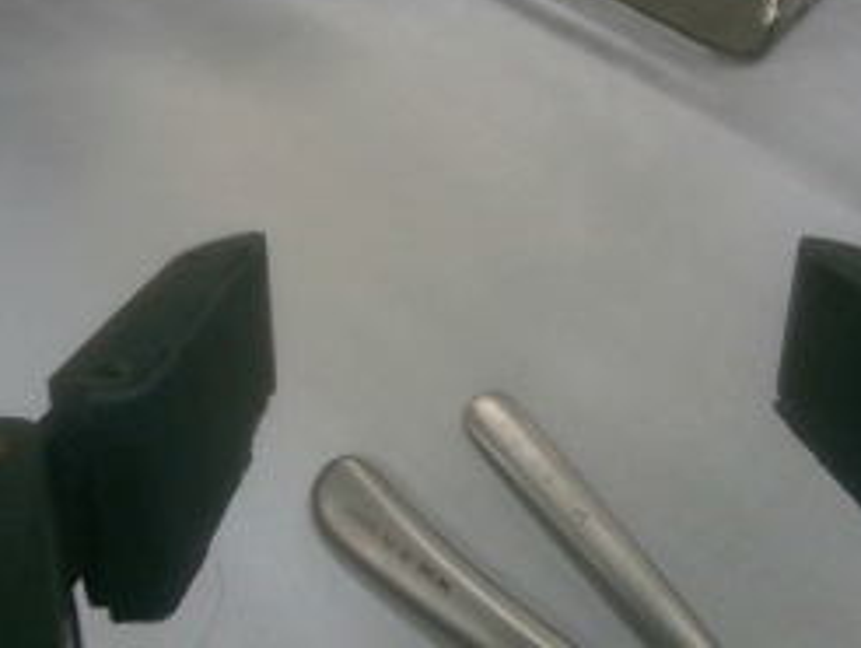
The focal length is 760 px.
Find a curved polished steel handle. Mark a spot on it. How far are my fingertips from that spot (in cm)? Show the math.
Where the fingertips would meet: pixel (517, 272), depth ~ 11.2 cm
Curved polished steel handle: pixel (372, 527), depth ~ 16.6 cm
Ahead = object depth - fingertip depth = 16.6 - 11.2 = 5.4 cm
Right of the fingertips ~ -2.7 cm
Down from the fingertips ~ 5.9 cm
Total distance = sqrt(ahead**2 + right**2 + down**2) = sqrt(5.4**2 + (-2.7)**2 + 5.9**2) = 8.4 cm
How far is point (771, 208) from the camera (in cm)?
21.0
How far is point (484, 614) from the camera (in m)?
0.157
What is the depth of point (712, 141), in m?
0.225
